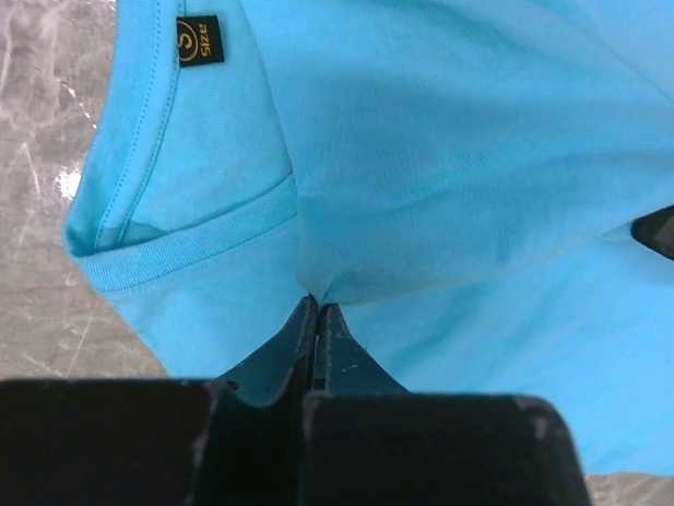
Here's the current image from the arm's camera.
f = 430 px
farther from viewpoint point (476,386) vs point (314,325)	point (476,386)
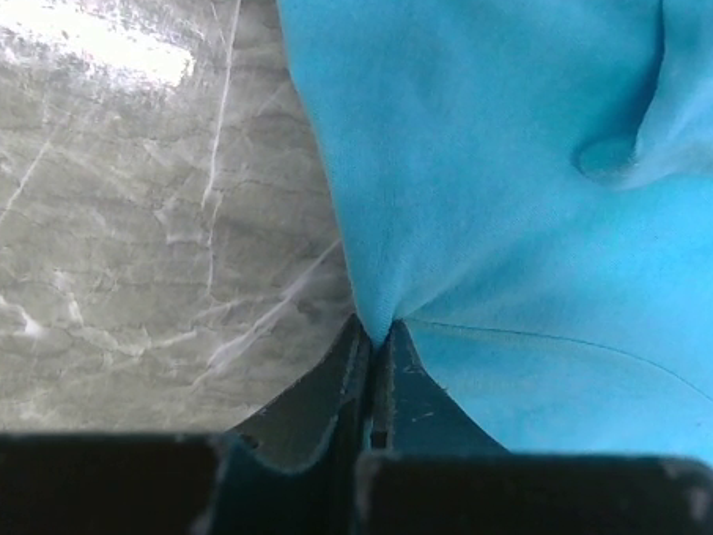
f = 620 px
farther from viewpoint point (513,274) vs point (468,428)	point (513,274)
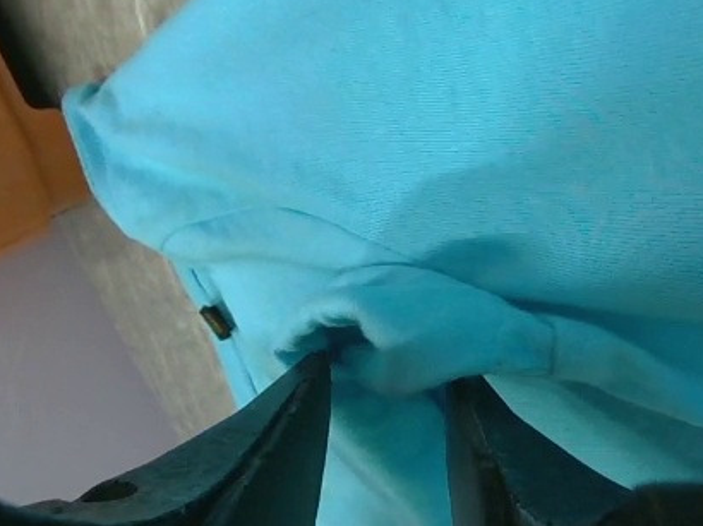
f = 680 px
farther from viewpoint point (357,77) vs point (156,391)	point (156,391)
